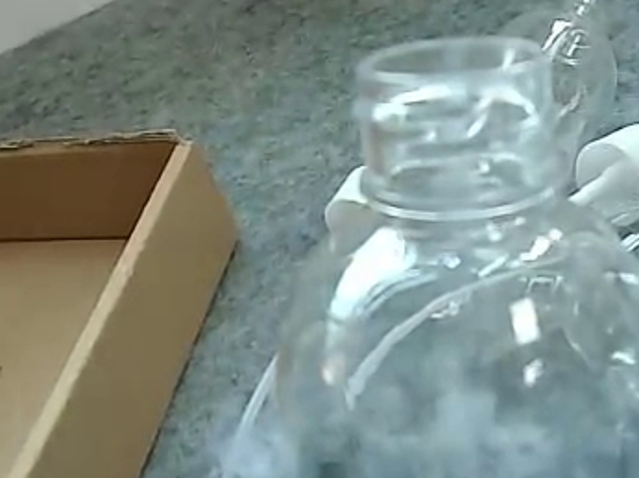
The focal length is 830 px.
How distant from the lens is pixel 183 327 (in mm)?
249

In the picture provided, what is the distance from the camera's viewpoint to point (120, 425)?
0.222 m

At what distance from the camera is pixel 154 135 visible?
261 millimetres

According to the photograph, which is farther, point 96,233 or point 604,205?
point 96,233

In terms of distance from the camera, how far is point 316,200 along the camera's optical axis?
0.285 metres

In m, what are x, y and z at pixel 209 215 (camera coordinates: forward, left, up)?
(0.262, 0.033, 0.007)

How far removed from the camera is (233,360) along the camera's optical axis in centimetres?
24.8

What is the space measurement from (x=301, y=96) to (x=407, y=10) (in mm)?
60

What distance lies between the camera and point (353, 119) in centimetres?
30.8

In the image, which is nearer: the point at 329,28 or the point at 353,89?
the point at 353,89

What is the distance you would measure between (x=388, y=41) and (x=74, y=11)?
0.175m

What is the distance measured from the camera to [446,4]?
0.339m

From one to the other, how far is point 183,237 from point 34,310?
74 mm

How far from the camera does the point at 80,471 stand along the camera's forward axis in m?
0.207

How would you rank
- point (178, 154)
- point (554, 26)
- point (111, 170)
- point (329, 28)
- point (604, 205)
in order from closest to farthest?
point (604, 205) → point (178, 154) → point (111, 170) → point (554, 26) → point (329, 28)

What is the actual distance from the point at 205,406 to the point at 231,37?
7.41 inches

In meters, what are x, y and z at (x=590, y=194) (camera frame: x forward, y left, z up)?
(0.223, -0.074, 0.012)
